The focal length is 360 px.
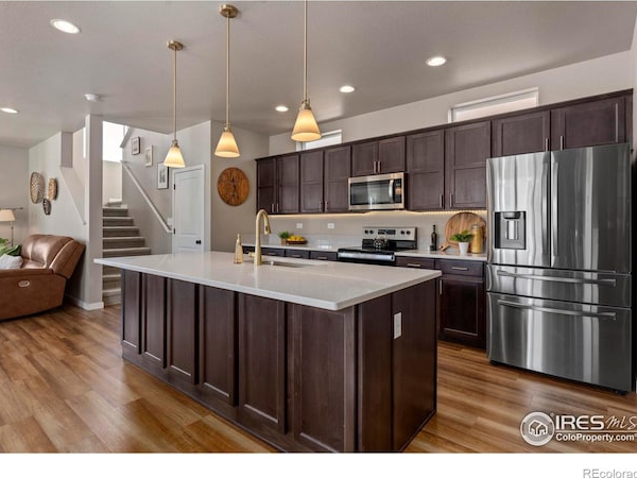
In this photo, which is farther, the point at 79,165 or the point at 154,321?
the point at 79,165

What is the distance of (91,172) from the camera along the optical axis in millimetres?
4893

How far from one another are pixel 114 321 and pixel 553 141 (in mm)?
5093

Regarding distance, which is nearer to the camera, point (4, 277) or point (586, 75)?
point (586, 75)

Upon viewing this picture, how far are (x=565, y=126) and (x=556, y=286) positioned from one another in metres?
1.42

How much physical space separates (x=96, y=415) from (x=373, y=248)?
3.33 metres

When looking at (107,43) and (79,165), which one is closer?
(107,43)

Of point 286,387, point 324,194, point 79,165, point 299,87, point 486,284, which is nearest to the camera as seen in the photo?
point 286,387

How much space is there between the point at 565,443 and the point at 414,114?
3598mm

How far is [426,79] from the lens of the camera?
146 inches

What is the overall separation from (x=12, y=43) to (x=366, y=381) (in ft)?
12.2

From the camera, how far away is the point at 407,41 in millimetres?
2962

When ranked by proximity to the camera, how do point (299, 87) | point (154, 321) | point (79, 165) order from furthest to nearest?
point (79, 165)
point (299, 87)
point (154, 321)

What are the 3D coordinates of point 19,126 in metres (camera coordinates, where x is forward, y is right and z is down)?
(5.44, -4.60, -1.72)

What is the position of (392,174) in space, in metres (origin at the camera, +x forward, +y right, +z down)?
(4.21, 0.86, -0.75)

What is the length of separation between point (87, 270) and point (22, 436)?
11.0 ft

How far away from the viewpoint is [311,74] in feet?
11.8

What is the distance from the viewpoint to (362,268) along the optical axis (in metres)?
2.52

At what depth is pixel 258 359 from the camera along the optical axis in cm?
196

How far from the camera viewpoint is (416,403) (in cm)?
205

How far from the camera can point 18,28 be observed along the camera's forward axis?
2.68 m

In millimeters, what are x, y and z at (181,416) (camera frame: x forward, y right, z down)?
(2209, -851, 1100)

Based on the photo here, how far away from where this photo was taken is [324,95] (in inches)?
162
